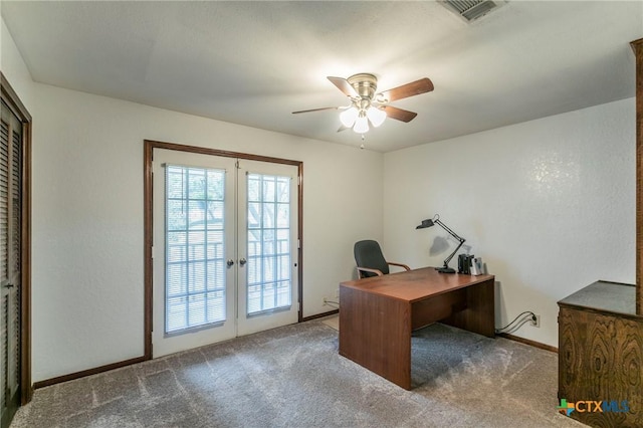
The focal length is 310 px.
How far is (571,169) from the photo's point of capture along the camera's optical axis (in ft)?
9.72

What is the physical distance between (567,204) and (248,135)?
3.36 m

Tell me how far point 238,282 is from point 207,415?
1.44m

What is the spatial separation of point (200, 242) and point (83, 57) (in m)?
1.75

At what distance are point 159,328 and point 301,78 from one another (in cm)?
258

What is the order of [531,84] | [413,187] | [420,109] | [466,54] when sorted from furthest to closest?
[413,187]
[420,109]
[531,84]
[466,54]

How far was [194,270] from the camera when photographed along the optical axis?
3.06 metres

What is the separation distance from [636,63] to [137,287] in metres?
3.99

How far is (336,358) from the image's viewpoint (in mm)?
2898

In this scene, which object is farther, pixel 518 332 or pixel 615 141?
pixel 518 332

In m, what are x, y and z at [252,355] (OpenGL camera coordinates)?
(-0.67, -1.37, -2.95)

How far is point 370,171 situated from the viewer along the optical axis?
4.66 meters

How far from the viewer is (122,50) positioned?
1.89 metres

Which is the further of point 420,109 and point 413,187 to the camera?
point 413,187

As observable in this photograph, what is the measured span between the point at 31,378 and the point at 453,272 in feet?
12.8

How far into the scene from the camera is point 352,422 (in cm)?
200

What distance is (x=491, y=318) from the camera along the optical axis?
11.1ft

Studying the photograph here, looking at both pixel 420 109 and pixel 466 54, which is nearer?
pixel 466 54

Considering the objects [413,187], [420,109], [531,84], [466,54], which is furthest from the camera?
[413,187]

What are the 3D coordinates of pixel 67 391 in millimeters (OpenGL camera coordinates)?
(-1928, -1348, -2320)

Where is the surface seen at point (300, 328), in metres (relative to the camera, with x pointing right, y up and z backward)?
(-0.25, -1.37, -3.66)

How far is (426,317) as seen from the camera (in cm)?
288

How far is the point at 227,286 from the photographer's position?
328cm
